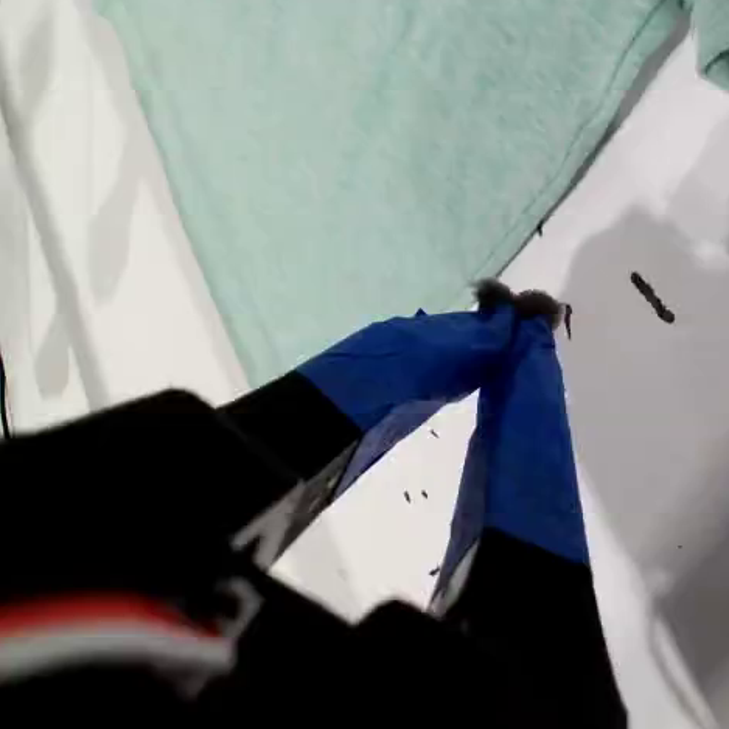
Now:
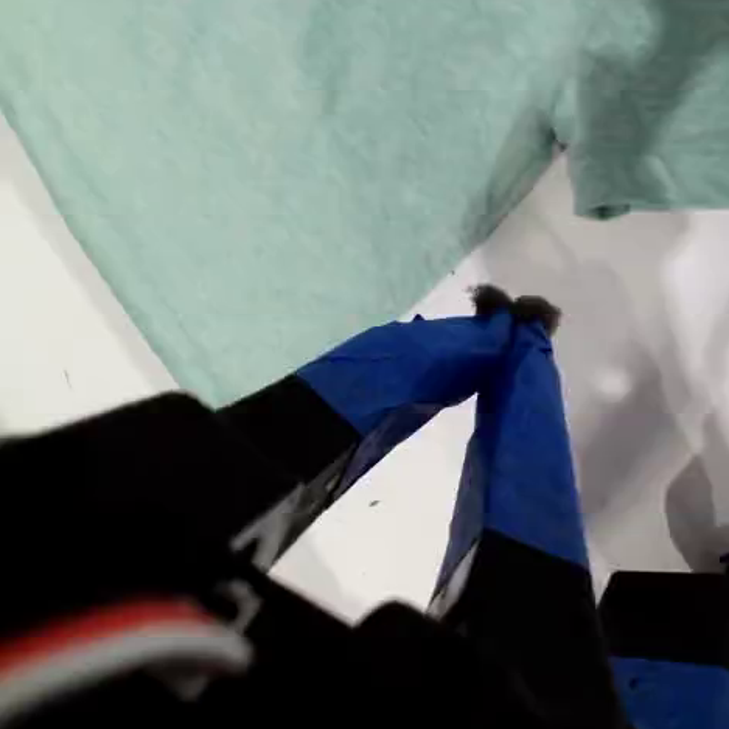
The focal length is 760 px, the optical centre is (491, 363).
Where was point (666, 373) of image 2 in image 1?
out of view
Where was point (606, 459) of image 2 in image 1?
out of view
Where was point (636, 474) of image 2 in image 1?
out of view
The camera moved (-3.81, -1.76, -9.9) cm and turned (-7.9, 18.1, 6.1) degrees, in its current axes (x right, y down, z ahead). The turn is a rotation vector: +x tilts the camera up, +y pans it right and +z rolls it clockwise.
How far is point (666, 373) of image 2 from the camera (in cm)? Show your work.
In image 1: out of view, so can't triangulate
Depth ≈ 25.8 cm
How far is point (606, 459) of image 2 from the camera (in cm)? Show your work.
In image 1: out of view, so can't triangulate
Depth ≈ 27.8 cm
